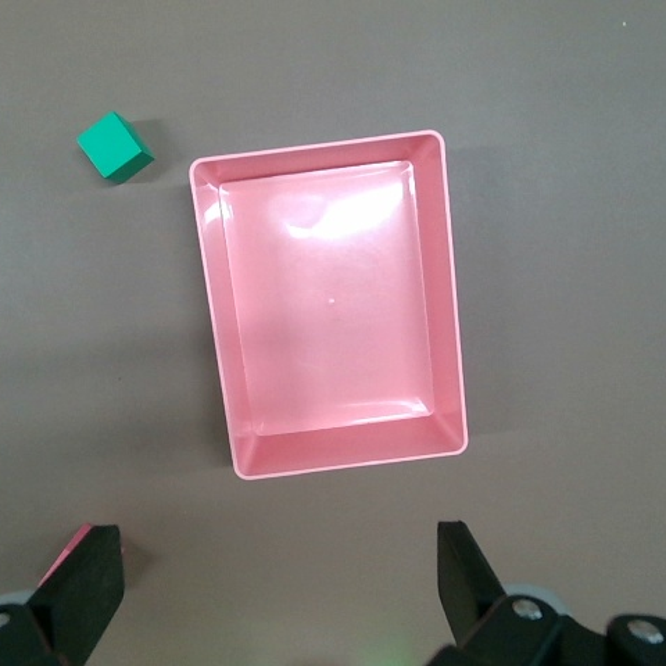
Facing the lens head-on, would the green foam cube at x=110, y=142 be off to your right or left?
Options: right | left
right
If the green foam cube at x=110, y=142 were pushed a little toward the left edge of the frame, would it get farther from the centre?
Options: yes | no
yes
